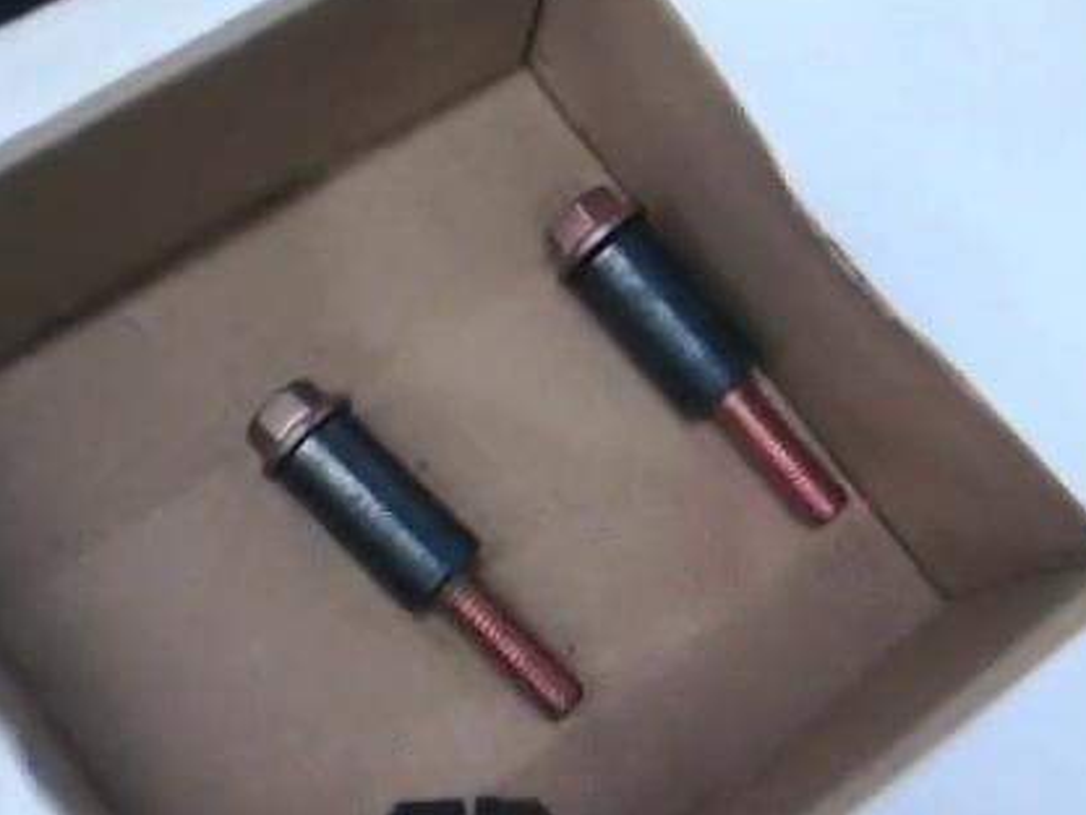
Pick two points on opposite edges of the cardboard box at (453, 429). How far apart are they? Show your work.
Physical span: about 14.0 cm
Opposite edges: (28, 748), (782, 183)
Span in pixels = sqrt((782 - 28)^2 + (748 - 183)^2) = 942 px
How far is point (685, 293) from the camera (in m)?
0.219
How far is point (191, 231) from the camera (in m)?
0.211
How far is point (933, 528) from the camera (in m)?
0.212
